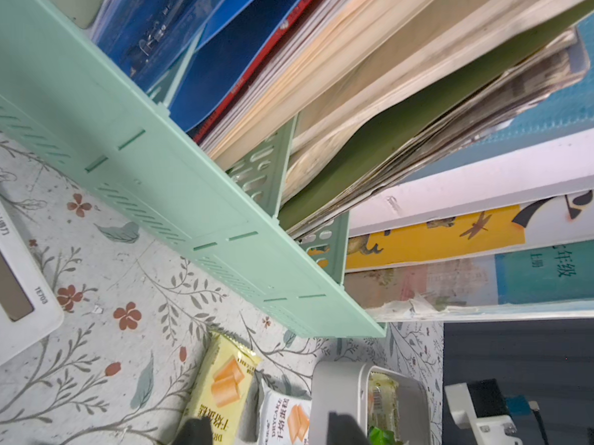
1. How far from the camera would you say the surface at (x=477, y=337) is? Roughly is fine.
Roughly 0.80 metres
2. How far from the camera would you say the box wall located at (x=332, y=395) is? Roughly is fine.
Roughly 0.32 metres
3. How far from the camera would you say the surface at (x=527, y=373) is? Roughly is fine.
Roughly 0.71 metres
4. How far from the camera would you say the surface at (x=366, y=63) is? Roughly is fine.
Roughly 0.19 metres
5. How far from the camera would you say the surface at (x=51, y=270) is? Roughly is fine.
Roughly 0.17 metres
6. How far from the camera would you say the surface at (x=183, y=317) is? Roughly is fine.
Roughly 0.23 metres
